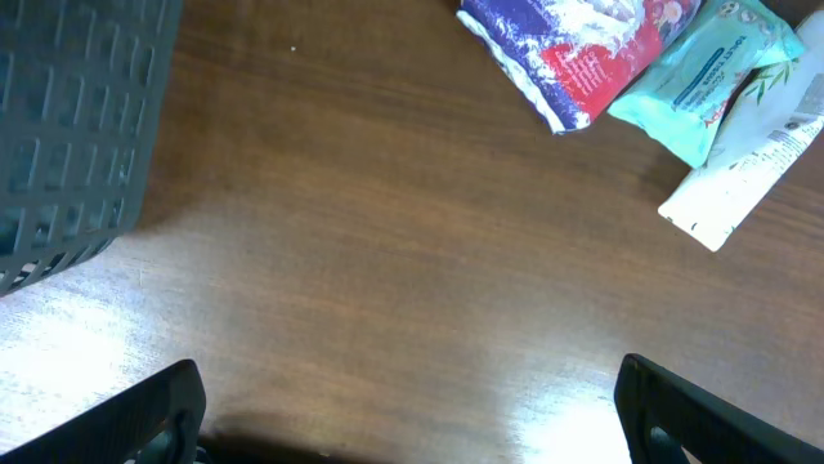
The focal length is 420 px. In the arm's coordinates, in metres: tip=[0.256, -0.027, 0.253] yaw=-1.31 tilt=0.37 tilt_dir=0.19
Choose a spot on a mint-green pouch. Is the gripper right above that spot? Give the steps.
Mint-green pouch: pixel (737, 39)
Where the gripper would land: (402, 246)
Offset right in the picture ≈ 0.245 m
Offset up in the picture ≈ 0.161 m
Picture right, in the arm's axes = (cos(yaw), sin(yaw)) = (cos(-1.31), sin(-1.31)) = (0.258, -0.966)
Picture up, in the arm's axes = (-sin(yaw), cos(yaw)) = (0.966, 0.258)
Move = offset right × picture right + offset up × picture up = 0.245 × (0.258, -0.966) + 0.161 × (0.966, 0.258) = (0.219, -0.195) m
Target = tip + move = (0.256, -0.027) + (0.219, -0.195) = (0.475, -0.222) m
Distance to move = √(0.219² + (-0.195)²) = 0.293 m
Lined up (within 0.02 m)? 0.293 ≥ 0.02, so no
